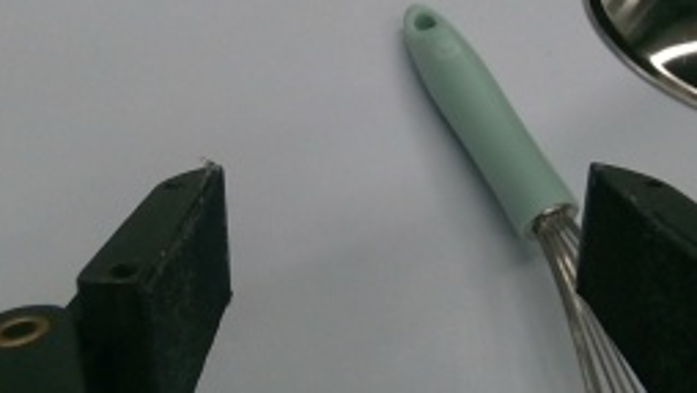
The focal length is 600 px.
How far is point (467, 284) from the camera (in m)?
0.207
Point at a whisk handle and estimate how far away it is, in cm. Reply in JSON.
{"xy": [530, 191], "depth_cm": 20.1}
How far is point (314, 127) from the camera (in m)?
0.242
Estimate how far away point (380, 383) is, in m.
0.183
